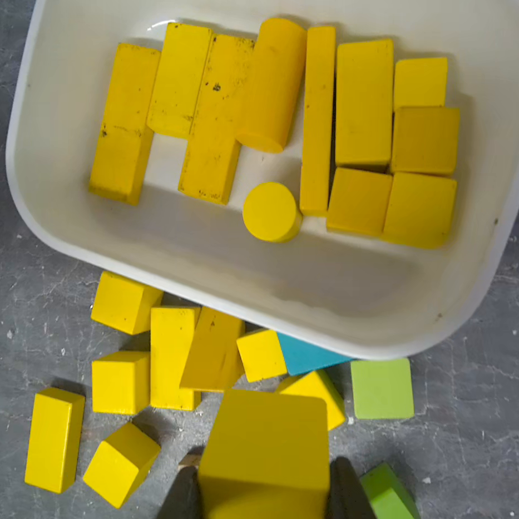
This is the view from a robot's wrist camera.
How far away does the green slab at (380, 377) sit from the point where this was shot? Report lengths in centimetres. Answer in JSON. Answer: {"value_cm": 19.7}
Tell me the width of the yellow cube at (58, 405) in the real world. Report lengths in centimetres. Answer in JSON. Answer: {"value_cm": 3.4}
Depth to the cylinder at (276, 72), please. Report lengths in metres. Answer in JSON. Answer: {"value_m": 0.204}
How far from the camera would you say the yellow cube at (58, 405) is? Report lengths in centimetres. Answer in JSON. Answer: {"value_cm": 25.6}
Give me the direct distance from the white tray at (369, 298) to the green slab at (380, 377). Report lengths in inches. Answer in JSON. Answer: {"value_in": 1.7}
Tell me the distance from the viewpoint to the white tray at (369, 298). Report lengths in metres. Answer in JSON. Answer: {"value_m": 0.219}
